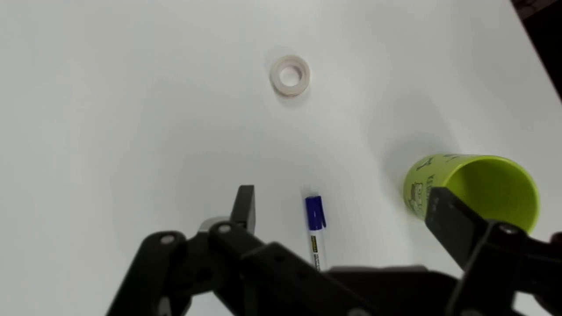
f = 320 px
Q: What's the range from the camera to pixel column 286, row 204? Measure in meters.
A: about 0.383 meters
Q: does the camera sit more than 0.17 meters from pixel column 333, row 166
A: yes
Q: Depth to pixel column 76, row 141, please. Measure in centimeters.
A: about 39.7 centimeters
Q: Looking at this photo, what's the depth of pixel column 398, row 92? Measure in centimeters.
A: about 37.0 centimeters
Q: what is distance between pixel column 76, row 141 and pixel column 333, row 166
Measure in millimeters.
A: about 316 millimeters
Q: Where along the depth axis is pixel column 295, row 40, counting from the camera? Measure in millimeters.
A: about 375 millimeters
